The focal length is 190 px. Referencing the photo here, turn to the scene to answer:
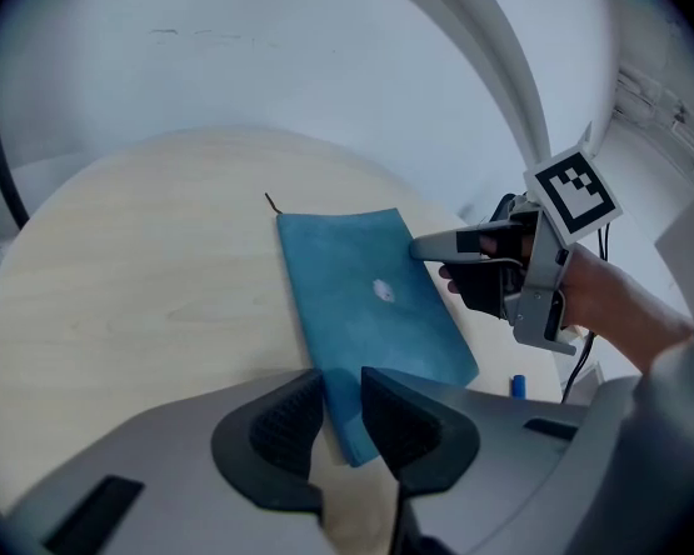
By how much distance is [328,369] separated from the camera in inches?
4.84

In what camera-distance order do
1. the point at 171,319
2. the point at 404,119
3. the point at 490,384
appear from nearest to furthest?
the point at 171,319, the point at 490,384, the point at 404,119

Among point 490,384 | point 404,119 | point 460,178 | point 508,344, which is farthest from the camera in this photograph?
point 460,178

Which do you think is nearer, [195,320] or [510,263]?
[195,320]

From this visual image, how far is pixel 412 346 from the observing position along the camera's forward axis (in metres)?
0.149

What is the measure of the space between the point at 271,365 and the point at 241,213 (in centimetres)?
15.7

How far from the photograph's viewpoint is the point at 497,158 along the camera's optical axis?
36.51 inches

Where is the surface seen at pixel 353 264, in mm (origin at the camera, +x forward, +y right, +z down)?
(174, 6, -12)

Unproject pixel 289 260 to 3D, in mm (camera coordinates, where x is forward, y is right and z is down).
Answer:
(157, -49, -15)

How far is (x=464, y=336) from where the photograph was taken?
196 mm

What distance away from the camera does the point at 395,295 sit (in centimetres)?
17.0

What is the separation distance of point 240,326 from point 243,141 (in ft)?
1.336

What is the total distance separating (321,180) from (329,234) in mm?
184

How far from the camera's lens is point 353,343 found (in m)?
0.137

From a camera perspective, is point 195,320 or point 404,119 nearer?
point 195,320

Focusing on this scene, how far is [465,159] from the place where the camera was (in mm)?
864

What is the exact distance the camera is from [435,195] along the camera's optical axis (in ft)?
3.349

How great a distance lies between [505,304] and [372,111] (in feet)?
2.401

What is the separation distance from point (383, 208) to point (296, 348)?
304 mm

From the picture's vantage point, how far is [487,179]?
106.1cm

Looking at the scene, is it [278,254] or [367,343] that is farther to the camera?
[278,254]

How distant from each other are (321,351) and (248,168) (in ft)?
0.934

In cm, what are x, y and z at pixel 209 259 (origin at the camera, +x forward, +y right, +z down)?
(13.0, -10.9, -1.5)
